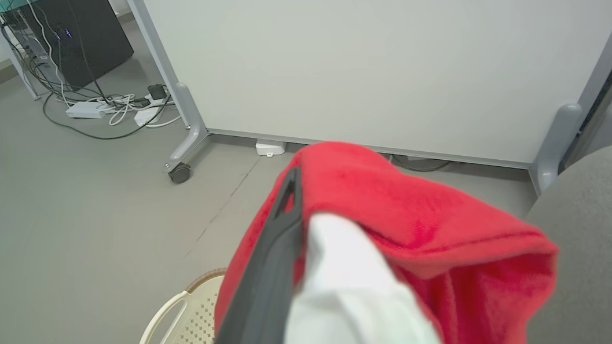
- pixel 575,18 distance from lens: 42 cm
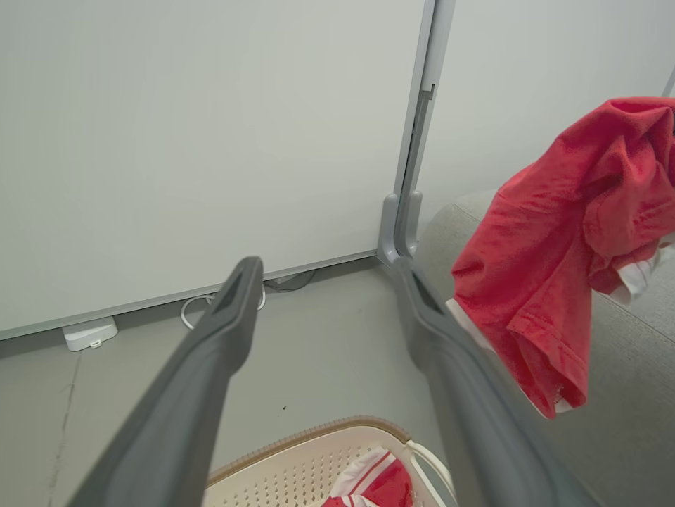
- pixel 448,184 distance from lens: 93 cm
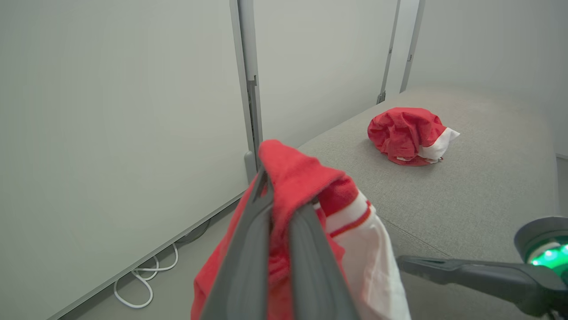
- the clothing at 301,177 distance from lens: 8 cm
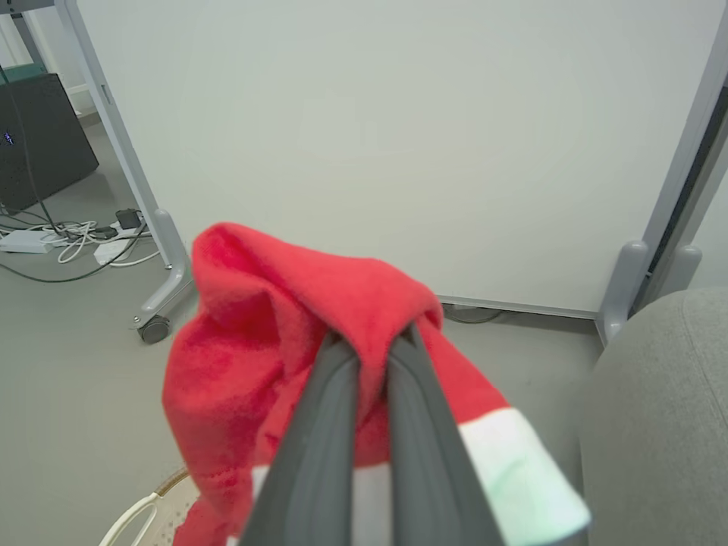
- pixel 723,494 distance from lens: 22 cm
